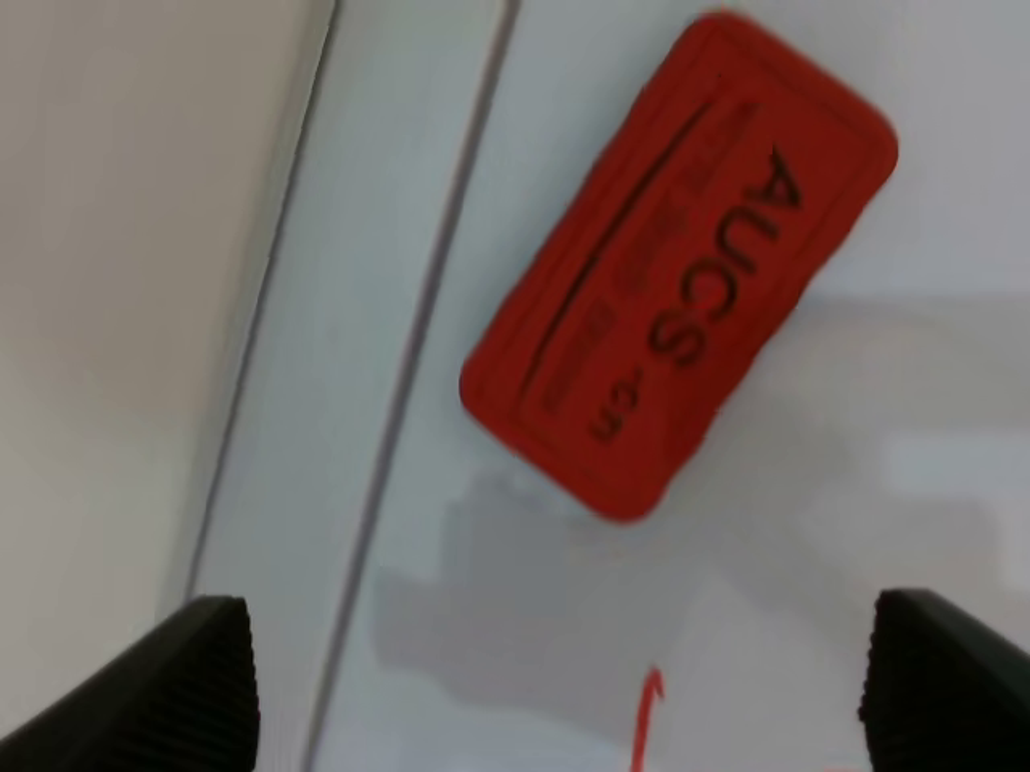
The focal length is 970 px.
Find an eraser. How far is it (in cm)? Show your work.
Location: (684, 266)
Edge pixels: (531, 463), (813, 65)
Size in the image = √((813 − 531)² + (463 − 65)²) = 488 px
Physical size ≈ 10.6 cm
Distance from the camera = focal length × physical size / size in the image = 970 × 10.6 / 488 = 21.1 cm
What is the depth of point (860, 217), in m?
0.226
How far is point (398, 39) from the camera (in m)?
0.237
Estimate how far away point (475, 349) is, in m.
0.225
